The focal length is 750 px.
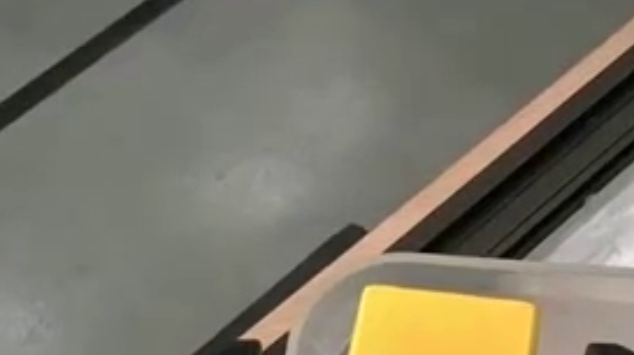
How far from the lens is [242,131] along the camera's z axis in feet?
4.610

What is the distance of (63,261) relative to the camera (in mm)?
1327

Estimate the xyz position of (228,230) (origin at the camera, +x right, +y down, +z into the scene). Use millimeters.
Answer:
(-149, 93, 1282)

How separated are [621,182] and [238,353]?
151 millimetres

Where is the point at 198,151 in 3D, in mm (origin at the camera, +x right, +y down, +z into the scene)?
(-217, -45, 1403)

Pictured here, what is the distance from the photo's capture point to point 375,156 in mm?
1306

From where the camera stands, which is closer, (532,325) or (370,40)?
(532,325)

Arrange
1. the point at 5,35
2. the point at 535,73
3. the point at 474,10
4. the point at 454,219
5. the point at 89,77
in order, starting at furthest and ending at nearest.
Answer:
the point at 5,35 → the point at 89,77 → the point at 474,10 → the point at 535,73 → the point at 454,219

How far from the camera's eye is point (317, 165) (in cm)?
132.1

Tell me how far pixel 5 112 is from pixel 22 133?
83 mm

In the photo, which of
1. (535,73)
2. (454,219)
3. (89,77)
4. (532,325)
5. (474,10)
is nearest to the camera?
(532,325)

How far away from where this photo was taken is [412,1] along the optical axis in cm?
150.5

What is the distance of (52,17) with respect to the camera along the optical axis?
67.98 inches

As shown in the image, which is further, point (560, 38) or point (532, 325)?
point (560, 38)

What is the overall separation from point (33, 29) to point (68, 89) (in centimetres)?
23.8

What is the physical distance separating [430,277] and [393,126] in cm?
120.1

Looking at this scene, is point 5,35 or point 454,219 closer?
point 454,219

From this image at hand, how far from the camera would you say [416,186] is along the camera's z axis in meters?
1.250

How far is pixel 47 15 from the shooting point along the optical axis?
1736 millimetres

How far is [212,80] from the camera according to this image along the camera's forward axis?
4.916 ft

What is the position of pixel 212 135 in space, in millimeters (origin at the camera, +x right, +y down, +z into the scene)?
(-193, -75, 1417)

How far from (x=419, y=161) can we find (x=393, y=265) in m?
1.149
